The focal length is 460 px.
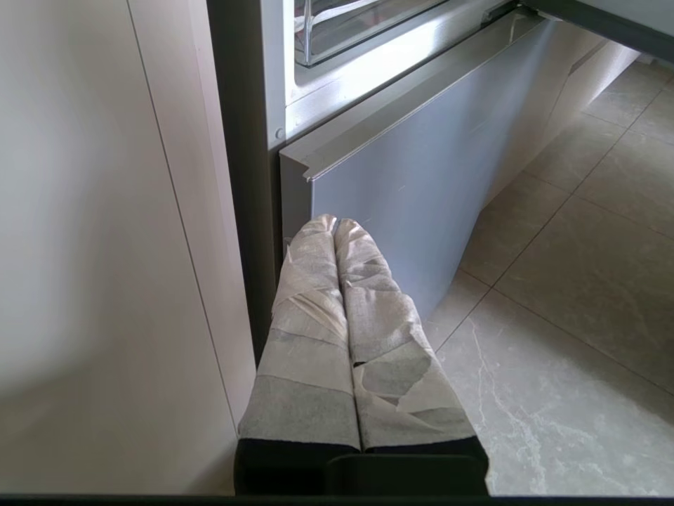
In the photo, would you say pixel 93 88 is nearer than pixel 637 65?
Yes

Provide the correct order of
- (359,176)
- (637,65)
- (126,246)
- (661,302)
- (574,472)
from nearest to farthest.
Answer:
1. (126,246)
2. (359,176)
3. (574,472)
4. (661,302)
5. (637,65)

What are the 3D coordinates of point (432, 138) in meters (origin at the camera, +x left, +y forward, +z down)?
(-0.121, 0.607, -0.148)

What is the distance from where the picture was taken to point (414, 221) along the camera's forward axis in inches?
28.57

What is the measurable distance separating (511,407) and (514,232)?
0.61 meters

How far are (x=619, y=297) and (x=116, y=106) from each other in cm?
143.0

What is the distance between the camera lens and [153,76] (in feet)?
1.04

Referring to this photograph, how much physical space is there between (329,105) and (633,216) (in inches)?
58.13

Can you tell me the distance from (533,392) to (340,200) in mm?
897

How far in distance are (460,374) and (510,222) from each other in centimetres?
61.1

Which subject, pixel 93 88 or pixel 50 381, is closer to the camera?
pixel 93 88

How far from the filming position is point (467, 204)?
93.1 centimetres

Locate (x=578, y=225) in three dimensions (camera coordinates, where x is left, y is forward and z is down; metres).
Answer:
(-0.770, 1.552, -0.089)

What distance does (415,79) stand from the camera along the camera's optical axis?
0.56 metres

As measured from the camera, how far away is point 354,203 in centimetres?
51.7

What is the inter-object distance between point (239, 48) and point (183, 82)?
0.203 ft

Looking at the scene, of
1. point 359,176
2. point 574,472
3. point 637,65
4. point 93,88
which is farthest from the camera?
point 637,65

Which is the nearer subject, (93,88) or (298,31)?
(93,88)

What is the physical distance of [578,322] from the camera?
1293mm

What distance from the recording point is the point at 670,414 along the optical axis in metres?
1.13

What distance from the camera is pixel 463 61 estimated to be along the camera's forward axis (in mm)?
611

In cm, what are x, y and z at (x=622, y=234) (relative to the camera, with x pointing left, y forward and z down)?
(-89.2, 153.3, -5.8)

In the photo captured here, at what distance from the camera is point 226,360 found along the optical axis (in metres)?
0.63
